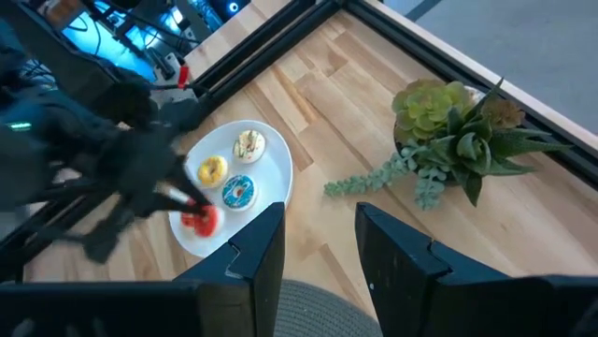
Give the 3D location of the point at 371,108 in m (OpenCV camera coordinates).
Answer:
(0.095, -0.076, 0.388)

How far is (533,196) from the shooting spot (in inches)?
10.98

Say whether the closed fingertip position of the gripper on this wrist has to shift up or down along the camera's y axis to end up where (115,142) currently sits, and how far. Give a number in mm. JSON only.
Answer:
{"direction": "up", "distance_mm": 41}

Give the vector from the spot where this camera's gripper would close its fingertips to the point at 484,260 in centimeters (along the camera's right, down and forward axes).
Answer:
(16.0, 6.6, 16.6)

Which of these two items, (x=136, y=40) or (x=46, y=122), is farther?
(x=136, y=40)

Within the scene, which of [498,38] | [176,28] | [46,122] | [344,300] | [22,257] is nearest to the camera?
[46,122]

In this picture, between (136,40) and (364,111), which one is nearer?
(364,111)

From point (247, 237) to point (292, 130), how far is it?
353 millimetres

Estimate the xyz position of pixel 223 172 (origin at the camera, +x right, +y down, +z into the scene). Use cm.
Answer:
(-9.9, 0.6, 41.4)

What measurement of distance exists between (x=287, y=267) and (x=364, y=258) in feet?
0.878

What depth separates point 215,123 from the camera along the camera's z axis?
1.617 feet

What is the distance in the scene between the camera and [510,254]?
0.882 ft

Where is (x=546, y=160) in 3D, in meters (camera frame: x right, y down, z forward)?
(0.237, -0.007, 0.286)

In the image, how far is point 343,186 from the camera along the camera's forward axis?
35.2cm

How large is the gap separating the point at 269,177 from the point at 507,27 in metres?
1.426

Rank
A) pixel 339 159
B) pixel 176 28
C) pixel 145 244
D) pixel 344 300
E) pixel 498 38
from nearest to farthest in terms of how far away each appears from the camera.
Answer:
pixel 344 300, pixel 339 159, pixel 145 244, pixel 498 38, pixel 176 28

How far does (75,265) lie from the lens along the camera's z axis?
1.614 ft

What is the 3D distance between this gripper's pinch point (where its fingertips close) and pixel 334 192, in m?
0.250

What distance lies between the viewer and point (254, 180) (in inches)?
15.66

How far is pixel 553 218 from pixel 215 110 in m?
0.455

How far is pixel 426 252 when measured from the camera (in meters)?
0.069

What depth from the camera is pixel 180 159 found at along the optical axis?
31.3 centimetres

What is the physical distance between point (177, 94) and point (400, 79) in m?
0.368

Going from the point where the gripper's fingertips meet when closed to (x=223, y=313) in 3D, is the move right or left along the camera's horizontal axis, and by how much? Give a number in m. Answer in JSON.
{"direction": "left", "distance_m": 0.021}

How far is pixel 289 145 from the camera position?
41.6 cm

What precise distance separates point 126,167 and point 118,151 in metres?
0.016

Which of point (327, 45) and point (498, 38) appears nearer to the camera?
point (327, 45)
